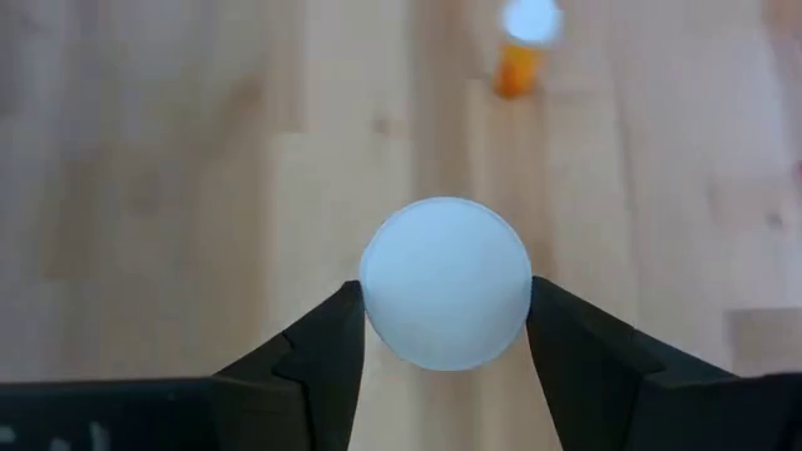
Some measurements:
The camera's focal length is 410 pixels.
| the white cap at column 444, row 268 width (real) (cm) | 4 |
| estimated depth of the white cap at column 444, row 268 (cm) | 10 |
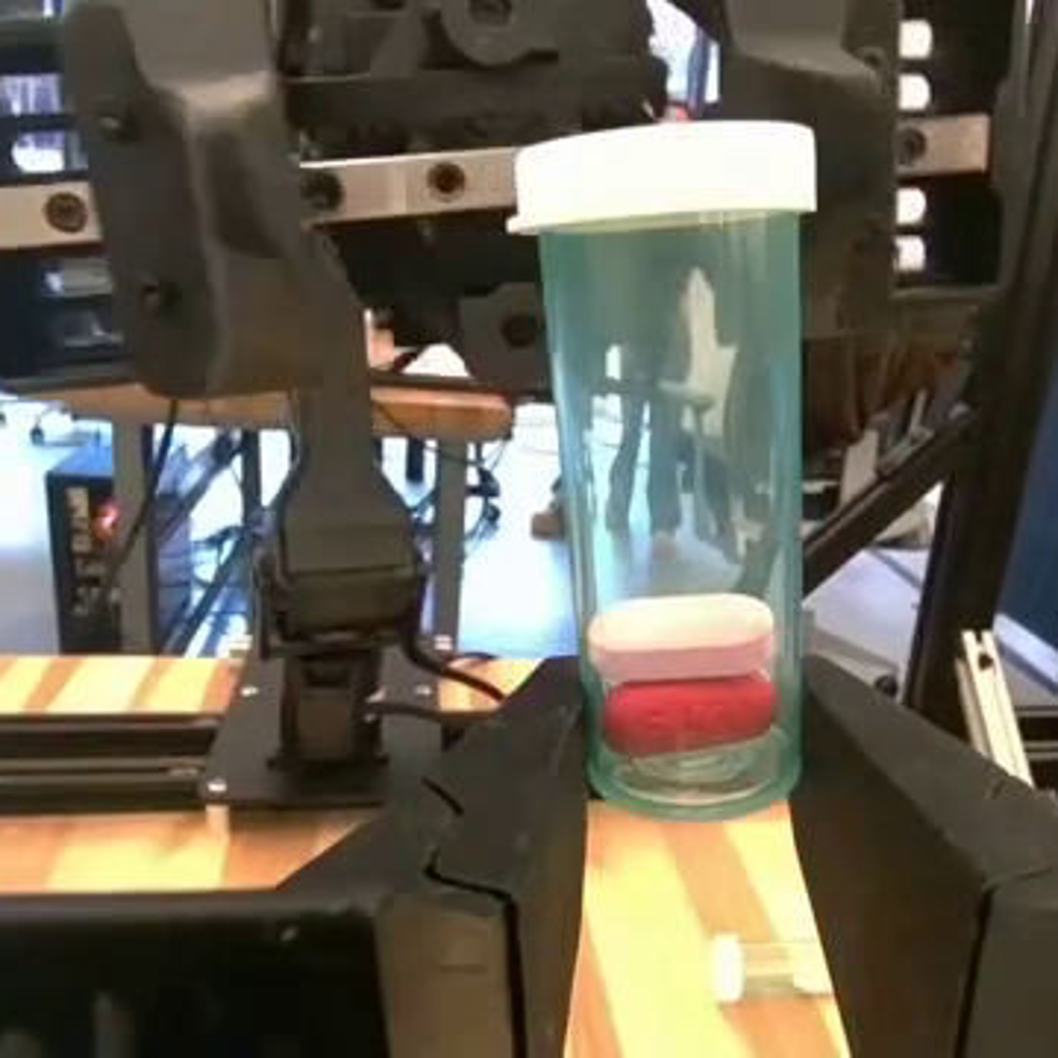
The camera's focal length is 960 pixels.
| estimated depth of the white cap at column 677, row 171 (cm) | 8 |
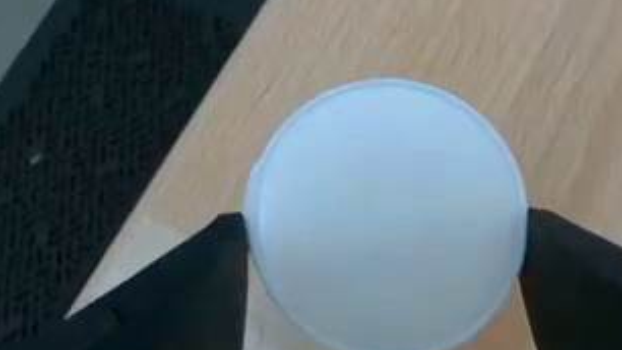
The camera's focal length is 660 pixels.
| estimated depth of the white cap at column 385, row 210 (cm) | 10 |
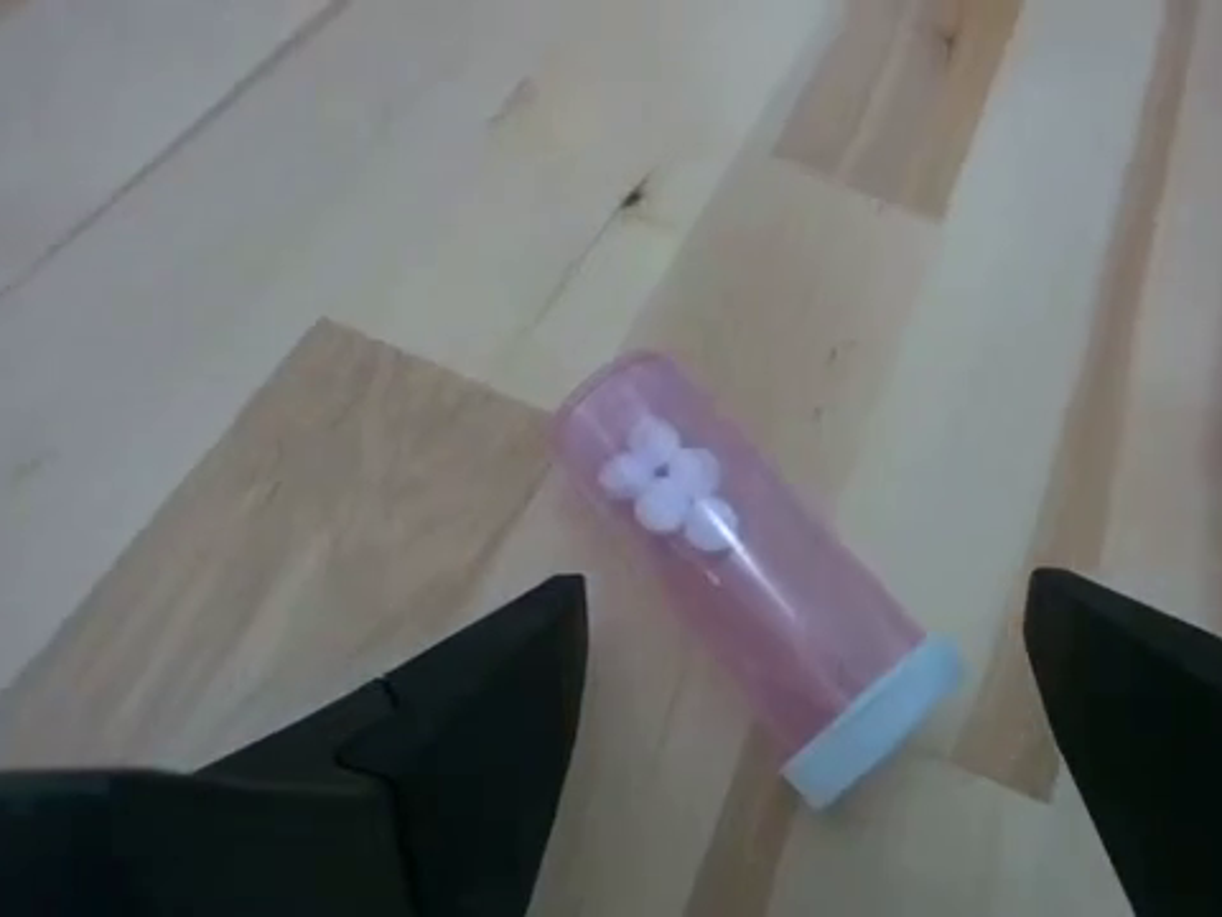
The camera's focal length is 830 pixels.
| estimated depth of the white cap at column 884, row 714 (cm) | 11 |
